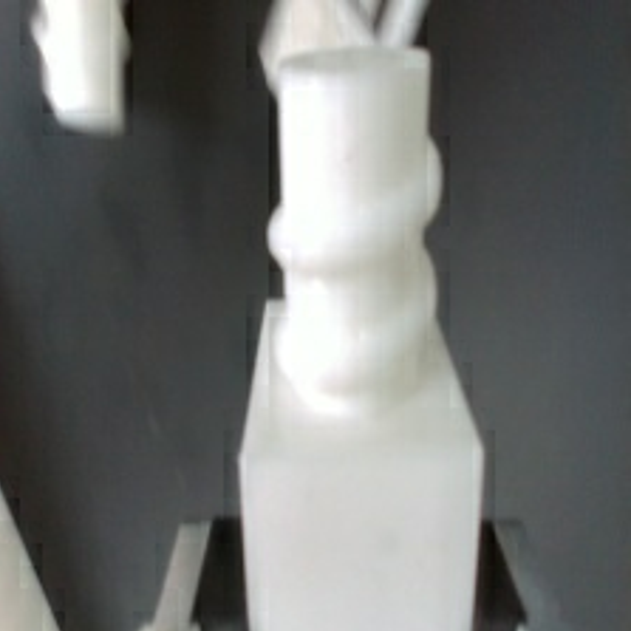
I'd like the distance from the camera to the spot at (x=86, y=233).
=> 16.5 centimetres
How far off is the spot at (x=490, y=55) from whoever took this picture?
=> 15.3 centimetres
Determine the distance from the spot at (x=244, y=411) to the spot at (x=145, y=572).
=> 6.1 centimetres
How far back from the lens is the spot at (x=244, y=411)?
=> 17.8 centimetres
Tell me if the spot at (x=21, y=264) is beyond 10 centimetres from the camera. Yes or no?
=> yes
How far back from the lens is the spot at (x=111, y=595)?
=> 19.4 centimetres
